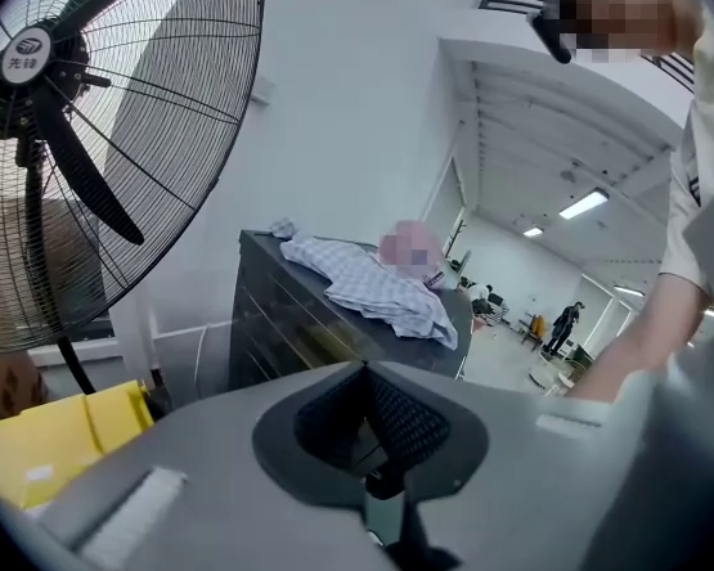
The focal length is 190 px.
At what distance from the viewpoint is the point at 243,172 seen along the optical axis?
1.752 feet

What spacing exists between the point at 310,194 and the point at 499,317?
5538mm

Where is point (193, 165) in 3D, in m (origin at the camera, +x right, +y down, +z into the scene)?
(-0.319, -0.225, 0.268)

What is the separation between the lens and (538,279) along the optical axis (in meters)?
3.823

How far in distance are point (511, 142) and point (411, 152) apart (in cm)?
181.1

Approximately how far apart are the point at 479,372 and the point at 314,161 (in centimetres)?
297.7

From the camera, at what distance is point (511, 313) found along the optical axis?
13.985 ft

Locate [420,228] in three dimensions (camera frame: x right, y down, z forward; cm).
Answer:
(19.2, -17.3, 55.3)

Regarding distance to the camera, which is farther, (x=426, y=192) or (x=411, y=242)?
(x=426, y=192)

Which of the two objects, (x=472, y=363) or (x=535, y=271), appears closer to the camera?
(x=472, y=363)

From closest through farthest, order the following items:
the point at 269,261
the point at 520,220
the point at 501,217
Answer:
the point at 269,261, the point at 520,220, the point at 501,217

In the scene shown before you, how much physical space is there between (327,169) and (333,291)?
0.734m

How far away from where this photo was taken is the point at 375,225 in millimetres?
1377

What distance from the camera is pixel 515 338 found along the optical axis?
13.026 feet

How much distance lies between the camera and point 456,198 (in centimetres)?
372.1

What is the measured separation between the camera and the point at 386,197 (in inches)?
50.83

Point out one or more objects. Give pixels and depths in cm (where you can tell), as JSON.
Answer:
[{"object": "big fan", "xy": [63, 139]}, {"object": "checked cloth", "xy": [366, 280], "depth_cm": 32.5}, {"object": "yellow box", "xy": [50, 441]}]

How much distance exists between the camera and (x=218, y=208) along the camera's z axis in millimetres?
536
